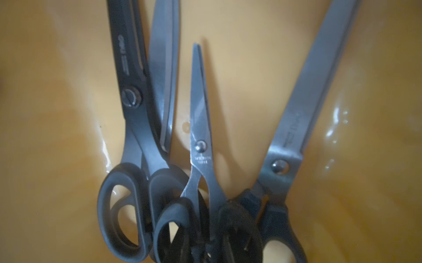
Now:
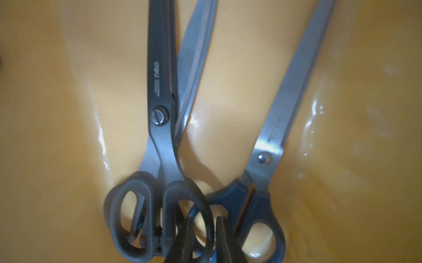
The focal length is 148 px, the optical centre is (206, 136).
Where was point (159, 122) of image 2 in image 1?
moved
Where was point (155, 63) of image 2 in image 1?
moved
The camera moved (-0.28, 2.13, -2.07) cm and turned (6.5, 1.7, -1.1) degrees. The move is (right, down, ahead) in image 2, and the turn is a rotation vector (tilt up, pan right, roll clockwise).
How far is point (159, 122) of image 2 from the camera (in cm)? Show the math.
Same point in image 1: it moved, so can't triangulate
Depth by eye: about 8.4 cm
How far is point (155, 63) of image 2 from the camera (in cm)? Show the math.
Same point in image 1: it moved, so can't triangulate
Depth by eye: about 8.3 cm
